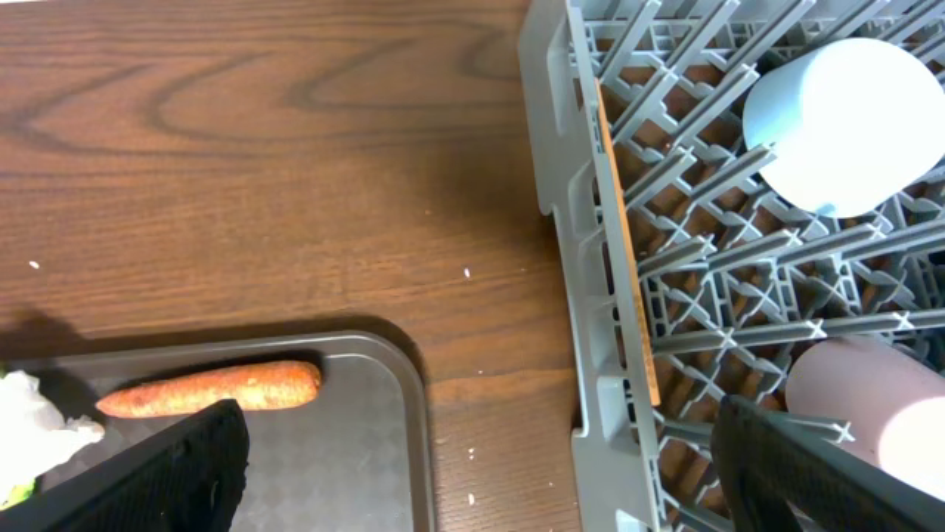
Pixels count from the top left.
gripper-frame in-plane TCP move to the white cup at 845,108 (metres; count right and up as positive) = [0.225, 0.038]
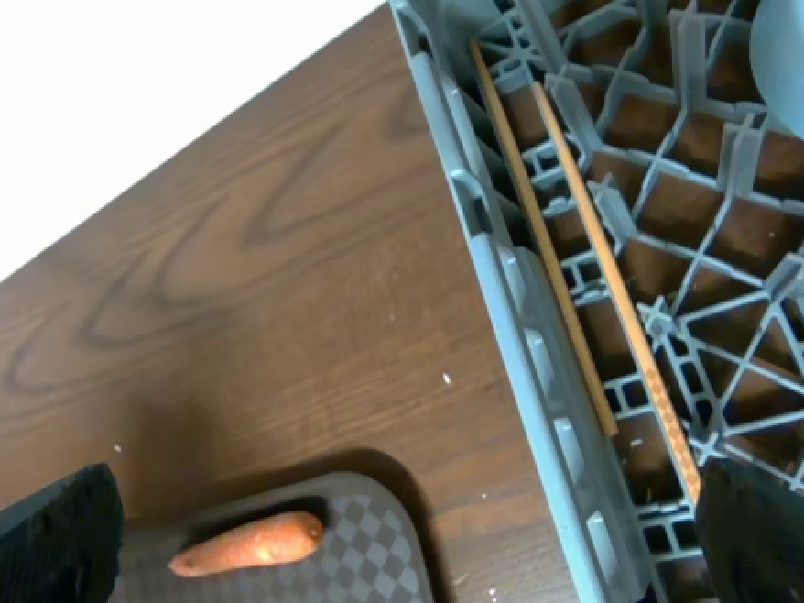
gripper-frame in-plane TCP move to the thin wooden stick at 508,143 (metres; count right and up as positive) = [0.062, 0.009]
